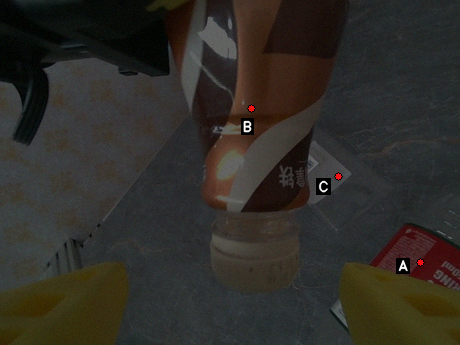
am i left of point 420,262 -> Yes
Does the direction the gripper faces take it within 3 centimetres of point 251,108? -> No
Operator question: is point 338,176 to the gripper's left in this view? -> No
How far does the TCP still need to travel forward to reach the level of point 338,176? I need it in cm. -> 22.3 centimetres
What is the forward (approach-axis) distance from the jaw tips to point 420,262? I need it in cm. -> 7.2 centimetres
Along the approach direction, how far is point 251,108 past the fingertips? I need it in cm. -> 1.0 centimetres
